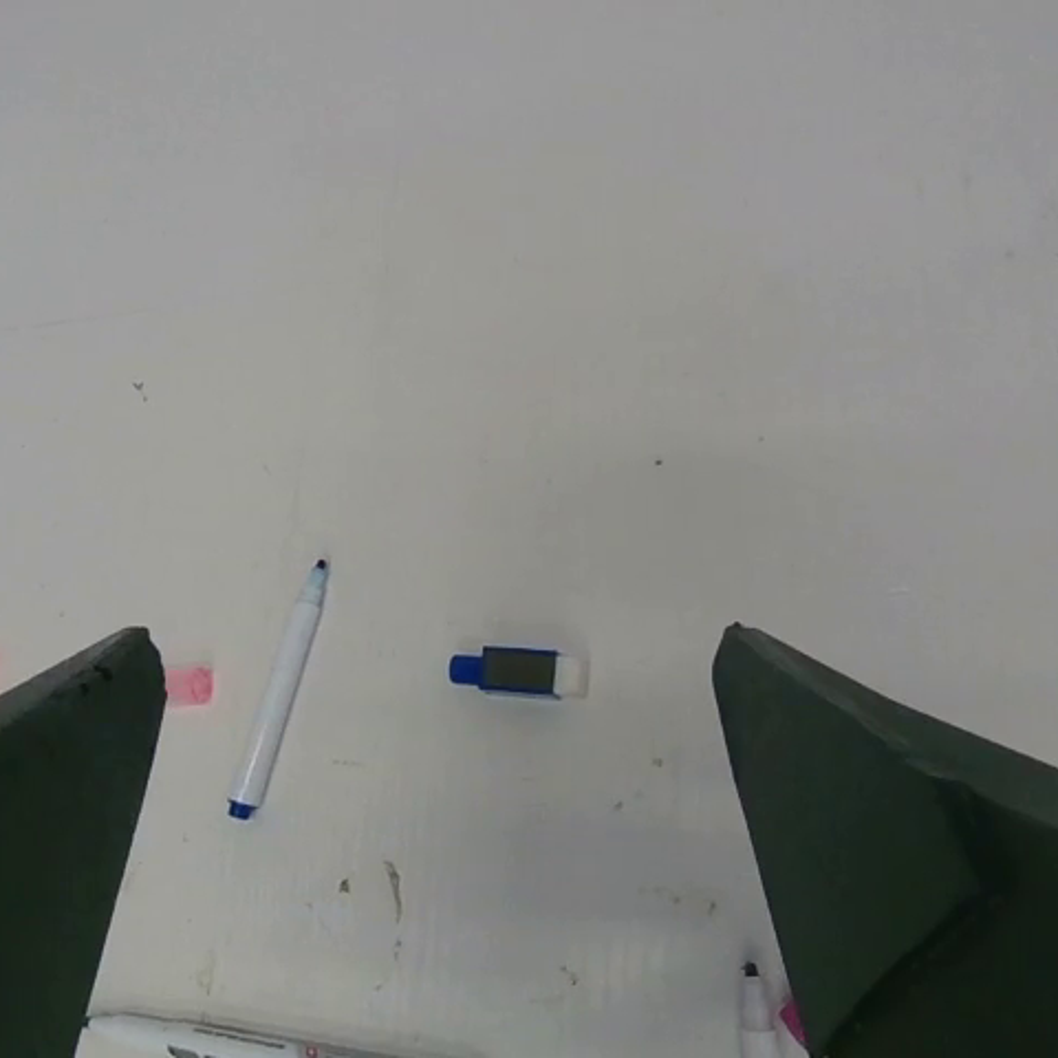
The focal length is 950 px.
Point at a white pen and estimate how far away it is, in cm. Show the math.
Pixel: (294, 649)
Edge pixels: (240, 818), (320, 561)
Apparent size = √((320 − 240)² + (818 − 561)²) = 269 px
True size ≈ 8.6 cm
Depth = focal length × true size / apparent size = 950 × 8.6 / 269 = 30.4 cm
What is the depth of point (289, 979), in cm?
28.2
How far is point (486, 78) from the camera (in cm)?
36.7
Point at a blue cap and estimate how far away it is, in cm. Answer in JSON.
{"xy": [470, 666], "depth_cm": 28.6}
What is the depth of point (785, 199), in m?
0.31
